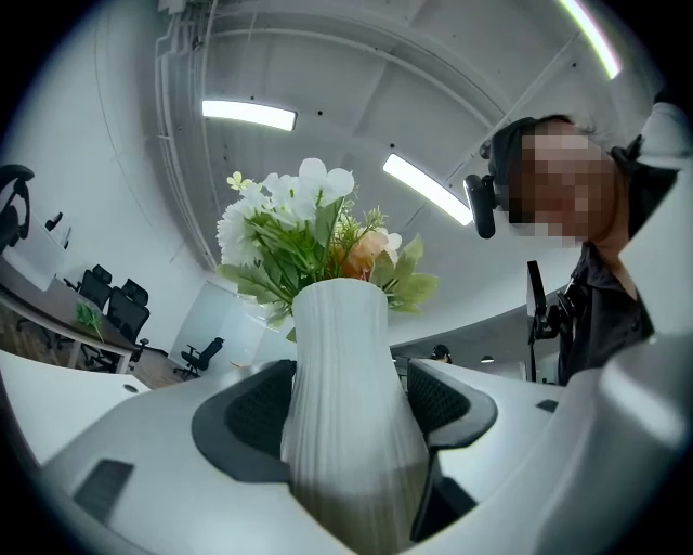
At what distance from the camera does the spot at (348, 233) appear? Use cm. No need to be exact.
~12 cm
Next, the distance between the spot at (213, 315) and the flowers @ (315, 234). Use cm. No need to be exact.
~339 cm
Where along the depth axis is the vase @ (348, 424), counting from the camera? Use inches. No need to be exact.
~3 in
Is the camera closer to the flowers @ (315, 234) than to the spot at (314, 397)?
nope
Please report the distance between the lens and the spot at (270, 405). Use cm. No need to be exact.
~7 cm
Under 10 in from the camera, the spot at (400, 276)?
yep
